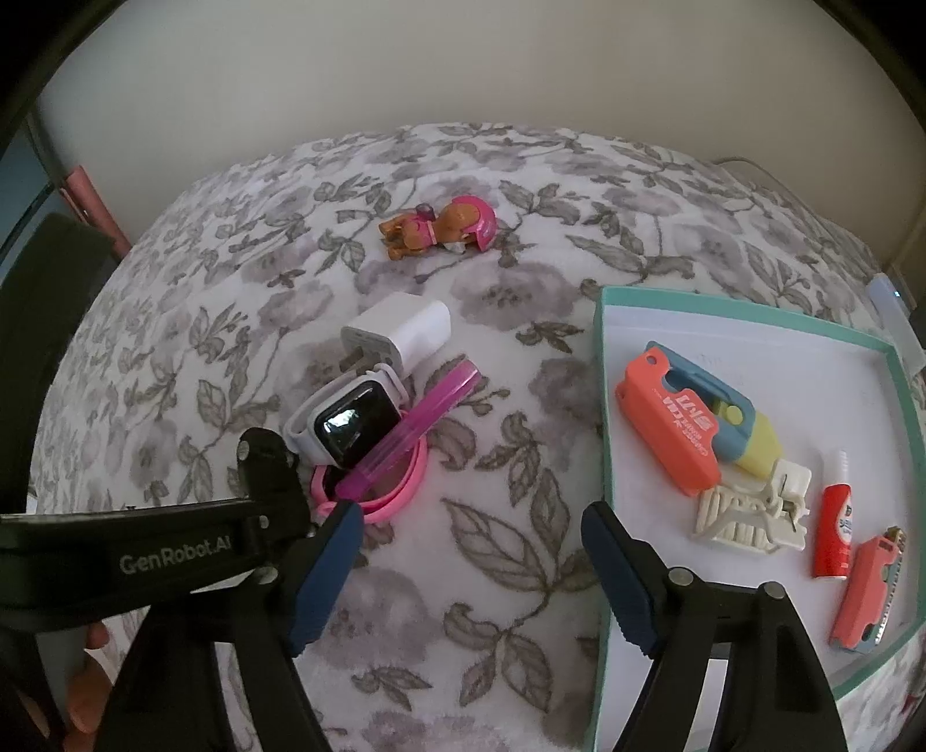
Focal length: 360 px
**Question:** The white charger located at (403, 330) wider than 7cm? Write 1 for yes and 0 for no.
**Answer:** 0

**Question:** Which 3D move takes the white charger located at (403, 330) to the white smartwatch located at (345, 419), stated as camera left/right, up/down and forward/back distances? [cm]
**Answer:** left: 2.2cm; down: 4.1cm; back: 1.6cm

